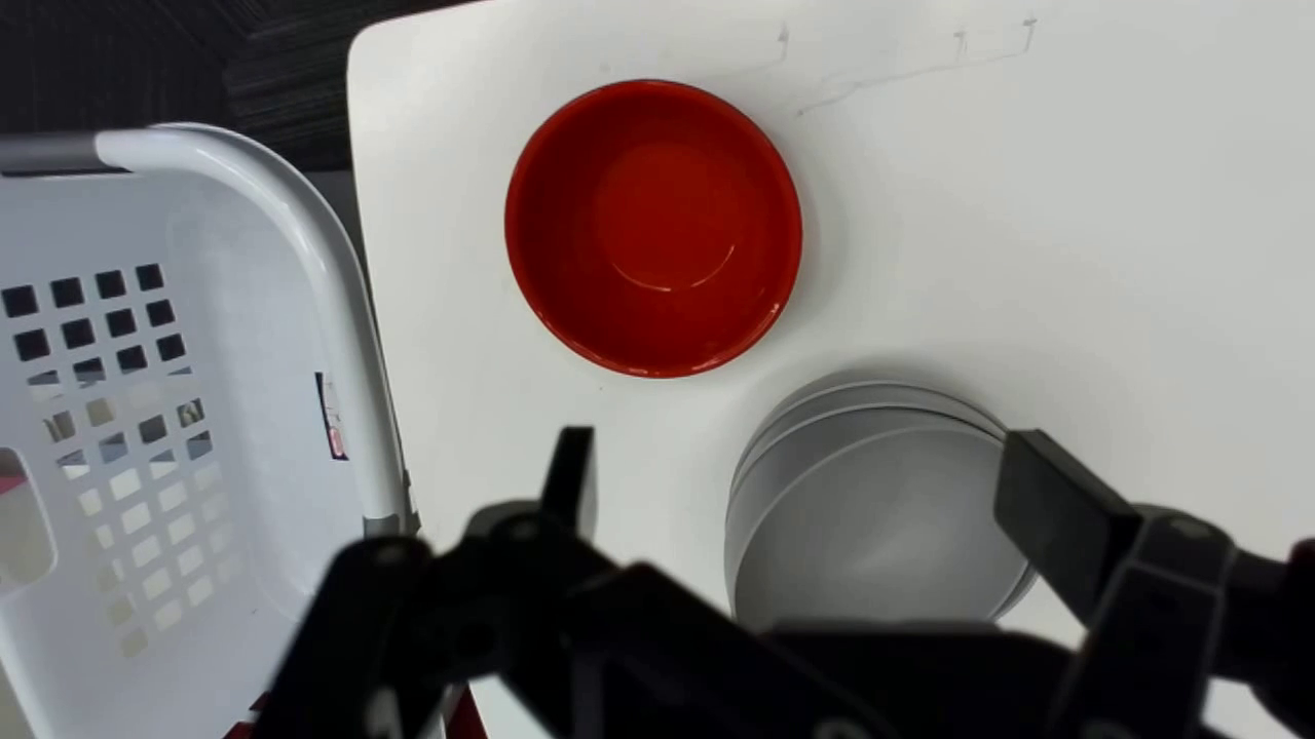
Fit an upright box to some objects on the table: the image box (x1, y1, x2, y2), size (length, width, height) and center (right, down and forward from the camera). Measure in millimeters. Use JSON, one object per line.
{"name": "red bowl", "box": [504, 80, 801, 377], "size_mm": [158, 156, 52], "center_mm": [1, -81, 434]}

